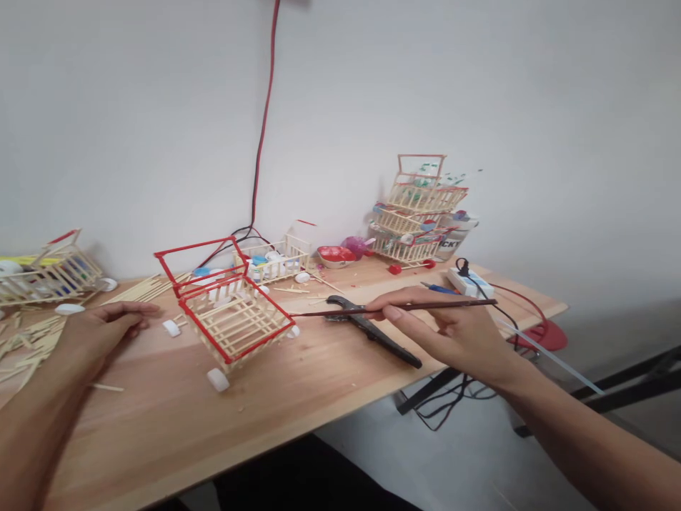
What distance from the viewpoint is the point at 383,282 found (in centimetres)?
55.0

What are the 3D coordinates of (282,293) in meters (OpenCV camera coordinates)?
(-0.117, 0.101, 0.441)

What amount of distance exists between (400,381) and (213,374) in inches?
9.53

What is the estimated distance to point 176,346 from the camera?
29.4 centimetres

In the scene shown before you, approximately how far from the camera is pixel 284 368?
11.58 inches

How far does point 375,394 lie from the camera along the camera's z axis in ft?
0.963

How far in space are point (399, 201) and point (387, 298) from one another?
0.403 meters

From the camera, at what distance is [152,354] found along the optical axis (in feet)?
0.903

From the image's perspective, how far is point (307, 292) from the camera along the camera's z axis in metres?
0.457

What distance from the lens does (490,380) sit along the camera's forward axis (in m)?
0.198

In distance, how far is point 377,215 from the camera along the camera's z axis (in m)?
0.602

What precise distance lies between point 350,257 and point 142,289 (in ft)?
1.495

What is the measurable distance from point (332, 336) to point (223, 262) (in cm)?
29.4

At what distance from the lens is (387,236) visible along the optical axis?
0.612 m

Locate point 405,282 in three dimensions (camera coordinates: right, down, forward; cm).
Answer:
(14.6, 8.3, 55.6)

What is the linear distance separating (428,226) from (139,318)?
0.543 metres

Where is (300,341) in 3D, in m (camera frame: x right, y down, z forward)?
(-0.063, 0.176, 0.346)
